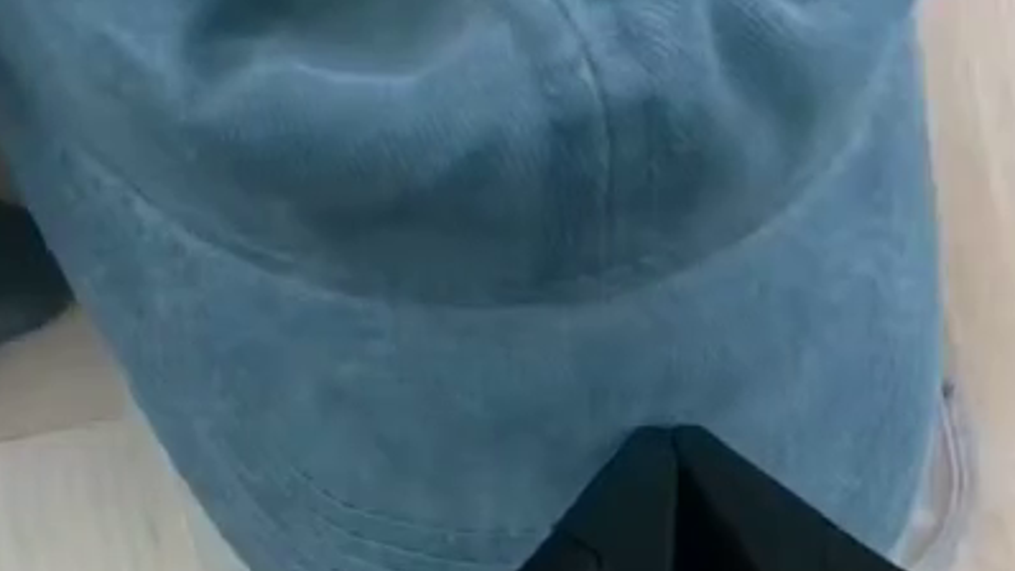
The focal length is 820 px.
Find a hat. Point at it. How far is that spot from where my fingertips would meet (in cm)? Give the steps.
Where the fingertips would meet: pixel (660, 457), depth ≈ 10.9 cm
Hat: pixel (455, 118), depth ≈ 8.9 cm
Ahead = object depth - fingertip depth = 8.9 - 10.9 = -2.0 cm
Right of the fingertips ≈ -2.4 cm
Down from the fingertips ≈ -4.0 cm
Total distance = √(ahead² + right² + down²) = √((-2.0)² + (-2.4)² + (-4.0)²) = 5.1 cm
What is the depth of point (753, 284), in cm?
11.0
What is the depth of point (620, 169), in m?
0.094
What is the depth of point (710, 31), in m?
0.095
